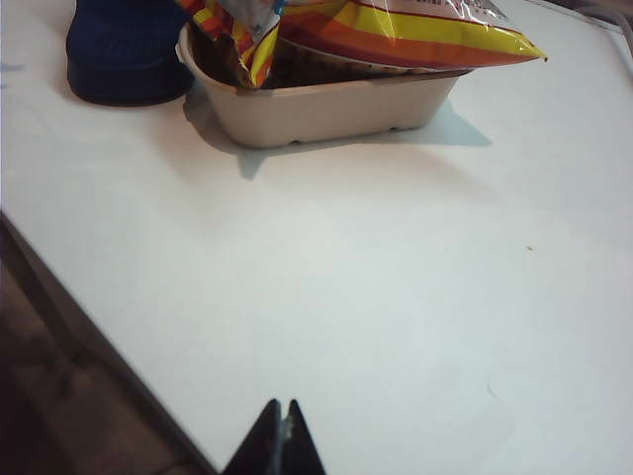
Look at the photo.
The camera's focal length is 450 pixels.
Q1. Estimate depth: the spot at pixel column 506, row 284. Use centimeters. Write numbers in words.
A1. twenty-three centimetres

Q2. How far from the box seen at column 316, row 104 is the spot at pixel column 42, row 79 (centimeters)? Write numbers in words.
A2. twenty-one centimetres

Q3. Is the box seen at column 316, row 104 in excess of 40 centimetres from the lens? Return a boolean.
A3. false

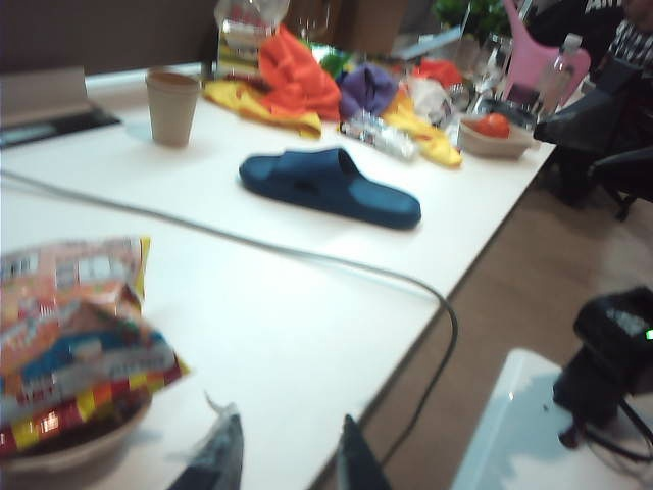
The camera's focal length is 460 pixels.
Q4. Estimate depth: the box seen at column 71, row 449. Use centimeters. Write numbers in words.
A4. twenty-nine centimetres

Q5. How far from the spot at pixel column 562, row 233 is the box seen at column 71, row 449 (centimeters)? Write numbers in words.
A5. two hundred sixty-five centimetres

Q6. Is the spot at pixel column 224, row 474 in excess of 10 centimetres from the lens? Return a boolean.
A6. false

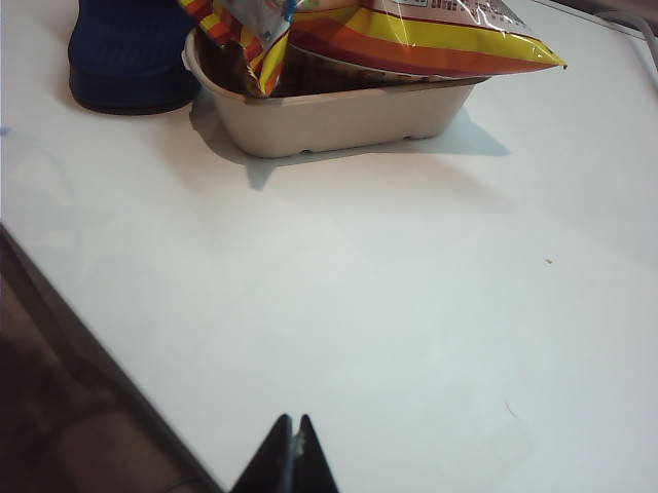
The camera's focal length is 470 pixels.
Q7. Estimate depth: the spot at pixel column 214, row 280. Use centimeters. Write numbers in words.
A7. twenty-two centimetres

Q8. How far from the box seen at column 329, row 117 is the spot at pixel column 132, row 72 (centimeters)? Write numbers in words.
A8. fourteen centimetres

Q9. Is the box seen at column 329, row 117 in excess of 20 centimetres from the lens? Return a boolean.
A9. true

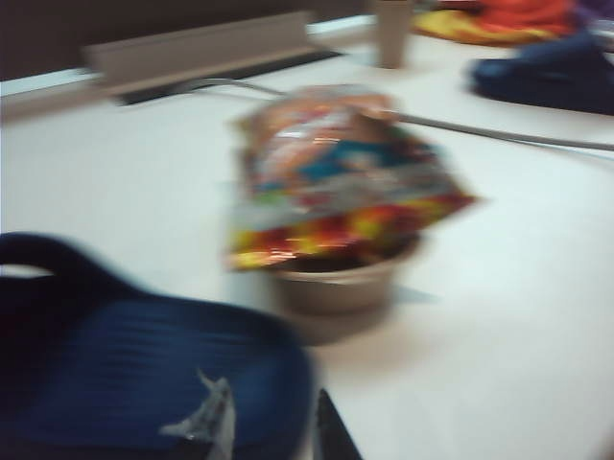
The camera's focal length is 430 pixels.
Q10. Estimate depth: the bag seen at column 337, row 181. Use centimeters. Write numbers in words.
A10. twenty-four centimetres

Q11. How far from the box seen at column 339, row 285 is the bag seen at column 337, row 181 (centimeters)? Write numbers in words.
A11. six centimetres

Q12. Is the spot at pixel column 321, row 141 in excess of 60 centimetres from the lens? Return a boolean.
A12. false

